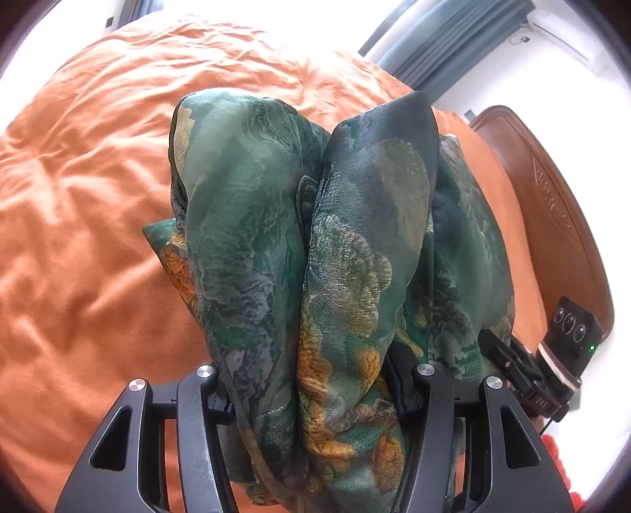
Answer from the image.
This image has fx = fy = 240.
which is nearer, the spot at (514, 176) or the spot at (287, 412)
the spot at (287, 412)
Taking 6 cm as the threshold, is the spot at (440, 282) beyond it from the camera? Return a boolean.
true
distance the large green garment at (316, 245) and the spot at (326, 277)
1.2 cm
